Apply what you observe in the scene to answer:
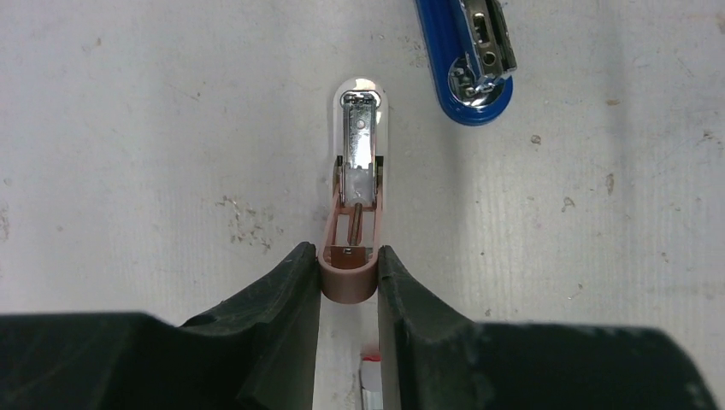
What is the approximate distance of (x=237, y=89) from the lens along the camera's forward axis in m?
0.196

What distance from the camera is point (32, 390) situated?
0.030 meters

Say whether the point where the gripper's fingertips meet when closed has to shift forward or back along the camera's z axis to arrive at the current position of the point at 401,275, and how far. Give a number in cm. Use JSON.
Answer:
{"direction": "back", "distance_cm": 4.4}

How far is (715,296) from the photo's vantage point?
0.192 metres

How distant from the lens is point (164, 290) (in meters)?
0.203

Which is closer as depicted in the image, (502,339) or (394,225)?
(502,339)

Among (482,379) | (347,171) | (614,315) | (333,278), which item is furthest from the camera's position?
(614,315)

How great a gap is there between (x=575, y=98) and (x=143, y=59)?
0.230 meters

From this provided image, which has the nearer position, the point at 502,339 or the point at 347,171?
the point at 502,339

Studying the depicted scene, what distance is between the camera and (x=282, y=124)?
0.196 metres

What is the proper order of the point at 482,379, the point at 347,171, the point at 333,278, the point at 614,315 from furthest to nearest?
1. the point at 614,315
2. the point at 347,171
3. the point at 333,278
4. the point at 482,379

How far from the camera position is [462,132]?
19.3 centimetres

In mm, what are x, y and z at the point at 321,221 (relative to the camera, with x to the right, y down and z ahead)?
(-20, 6, 198)

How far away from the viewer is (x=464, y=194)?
0.194 meters

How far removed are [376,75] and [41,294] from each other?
0.727ft

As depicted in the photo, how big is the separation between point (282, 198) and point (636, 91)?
0.631ft

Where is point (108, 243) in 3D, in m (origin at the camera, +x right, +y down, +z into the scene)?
(-0.139, 0.018, 0.202)

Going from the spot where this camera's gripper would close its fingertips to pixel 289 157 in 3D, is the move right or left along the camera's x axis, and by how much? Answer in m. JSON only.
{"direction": "left", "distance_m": 0.033}

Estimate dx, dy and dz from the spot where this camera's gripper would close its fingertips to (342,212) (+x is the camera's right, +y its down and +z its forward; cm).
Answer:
(-0.3, -1.6, 2.1)

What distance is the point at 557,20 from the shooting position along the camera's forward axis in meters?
0.189

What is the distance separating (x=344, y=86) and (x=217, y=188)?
8.7cm

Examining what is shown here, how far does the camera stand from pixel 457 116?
0.619 ft

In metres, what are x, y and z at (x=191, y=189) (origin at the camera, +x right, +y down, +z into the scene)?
(-0.091, -0.011, 0.199)

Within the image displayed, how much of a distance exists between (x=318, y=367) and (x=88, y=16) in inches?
8.95

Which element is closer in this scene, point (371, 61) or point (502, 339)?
point (502, 339)

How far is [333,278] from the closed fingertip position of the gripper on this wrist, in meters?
0.023

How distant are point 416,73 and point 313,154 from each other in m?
0.069
